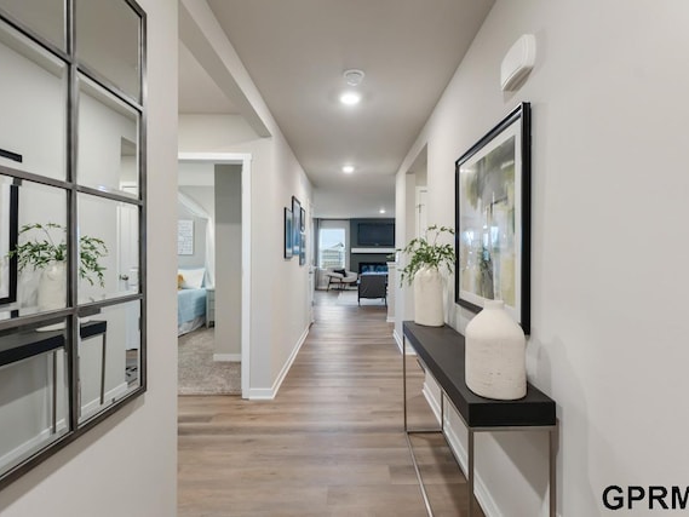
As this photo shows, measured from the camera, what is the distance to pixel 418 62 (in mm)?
2223

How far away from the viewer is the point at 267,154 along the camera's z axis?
10.5 feet

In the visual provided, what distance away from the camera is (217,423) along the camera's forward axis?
107 inches

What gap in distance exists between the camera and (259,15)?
5.94 feet

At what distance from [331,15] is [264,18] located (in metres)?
0.34

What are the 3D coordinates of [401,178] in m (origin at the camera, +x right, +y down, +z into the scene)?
(0.78, -1.08, 4.86)

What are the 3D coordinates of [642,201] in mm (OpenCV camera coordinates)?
(697, -133, 818)

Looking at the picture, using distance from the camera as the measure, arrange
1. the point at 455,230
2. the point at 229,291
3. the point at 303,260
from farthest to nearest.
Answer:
1. the point at 303,260
2. the point at 229,291
3. the point at 455,230

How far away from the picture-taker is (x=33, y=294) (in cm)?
81

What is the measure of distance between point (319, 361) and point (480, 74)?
10.9ft

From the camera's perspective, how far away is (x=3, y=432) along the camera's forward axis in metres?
0.75

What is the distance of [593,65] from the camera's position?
0.98 meters

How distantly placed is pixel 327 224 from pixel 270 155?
9.60m

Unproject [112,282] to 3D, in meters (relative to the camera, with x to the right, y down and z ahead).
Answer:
(-0.67, 0.07, 1.07)

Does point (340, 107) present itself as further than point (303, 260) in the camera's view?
No

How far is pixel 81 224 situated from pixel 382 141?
3.26 m

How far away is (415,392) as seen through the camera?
10.9 ft

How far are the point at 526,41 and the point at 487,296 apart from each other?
3.41ft

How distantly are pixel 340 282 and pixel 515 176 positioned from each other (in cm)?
1070

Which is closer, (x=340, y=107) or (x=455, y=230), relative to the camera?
(x=455, y=230)

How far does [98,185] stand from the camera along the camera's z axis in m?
1.01

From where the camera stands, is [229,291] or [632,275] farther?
[229,291]

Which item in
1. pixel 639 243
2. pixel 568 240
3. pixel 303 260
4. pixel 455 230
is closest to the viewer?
pixel 639 243
